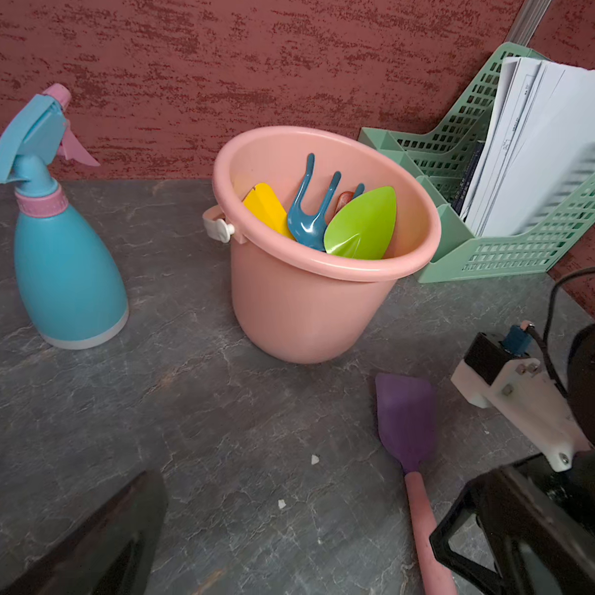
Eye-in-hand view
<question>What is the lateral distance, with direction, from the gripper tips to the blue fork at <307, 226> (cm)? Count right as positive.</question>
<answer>-2.1</answer>
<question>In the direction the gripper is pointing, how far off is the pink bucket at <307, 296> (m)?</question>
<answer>0.194</answer>
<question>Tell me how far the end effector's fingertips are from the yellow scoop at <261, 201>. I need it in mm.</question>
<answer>328</answer>
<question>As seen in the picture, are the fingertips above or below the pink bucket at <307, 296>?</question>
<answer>Below</answer>
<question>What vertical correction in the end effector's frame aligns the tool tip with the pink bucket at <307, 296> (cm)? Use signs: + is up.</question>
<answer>-4.3</answer>
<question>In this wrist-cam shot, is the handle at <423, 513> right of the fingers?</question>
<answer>Yes</answer>
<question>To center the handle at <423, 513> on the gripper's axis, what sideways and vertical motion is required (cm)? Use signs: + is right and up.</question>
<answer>[9.0, -21.9]</answer>
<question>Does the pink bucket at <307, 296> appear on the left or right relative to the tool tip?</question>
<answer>left</answer>
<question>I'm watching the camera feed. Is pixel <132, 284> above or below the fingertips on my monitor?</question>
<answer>Above</answer>
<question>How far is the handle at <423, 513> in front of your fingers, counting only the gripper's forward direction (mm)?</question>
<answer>128</answer>
